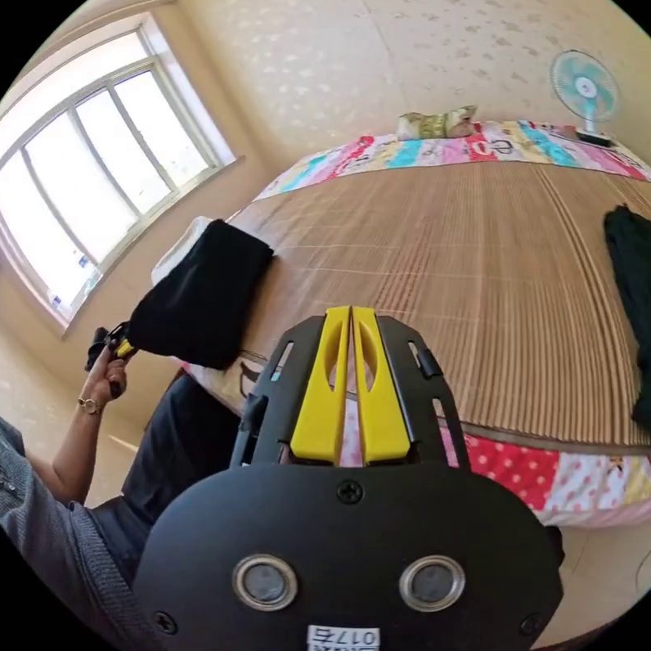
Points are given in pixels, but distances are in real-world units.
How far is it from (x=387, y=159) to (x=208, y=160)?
5.681 feet

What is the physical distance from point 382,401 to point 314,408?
0.022m

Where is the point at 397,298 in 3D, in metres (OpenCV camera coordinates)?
(0.115, -0.044, 0.357)

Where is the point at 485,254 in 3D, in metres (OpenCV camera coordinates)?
(0.275, -0.122, 0.327)

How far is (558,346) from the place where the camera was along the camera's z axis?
19.3 cm

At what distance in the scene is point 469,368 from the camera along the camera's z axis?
23.8 cm

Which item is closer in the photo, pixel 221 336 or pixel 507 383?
pixel 507 383

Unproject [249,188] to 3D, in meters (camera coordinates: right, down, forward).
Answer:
(-0.699, -1.199, 1.797)

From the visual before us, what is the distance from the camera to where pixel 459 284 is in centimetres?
31.7

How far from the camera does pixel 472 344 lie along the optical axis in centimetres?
25.4

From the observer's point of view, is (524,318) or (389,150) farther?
(389,150)

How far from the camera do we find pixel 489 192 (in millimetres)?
429

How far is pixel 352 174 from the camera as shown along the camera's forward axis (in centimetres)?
84.4

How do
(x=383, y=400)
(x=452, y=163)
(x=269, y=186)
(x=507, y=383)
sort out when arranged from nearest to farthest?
(x=383, y=400), (x=507, y=383), (x=452, y=163), (x=269, y=186)

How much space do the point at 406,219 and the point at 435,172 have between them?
32.6cm

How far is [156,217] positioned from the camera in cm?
132.1

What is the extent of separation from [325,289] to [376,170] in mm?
664

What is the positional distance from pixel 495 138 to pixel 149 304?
1339mm

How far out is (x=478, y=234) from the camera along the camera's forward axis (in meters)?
0.362

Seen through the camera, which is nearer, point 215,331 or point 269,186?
point 215,331

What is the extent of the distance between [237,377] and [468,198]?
66.0 cm

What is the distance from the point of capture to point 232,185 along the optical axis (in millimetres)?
1686

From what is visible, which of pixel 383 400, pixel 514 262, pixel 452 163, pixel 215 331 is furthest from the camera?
pixel 452 163
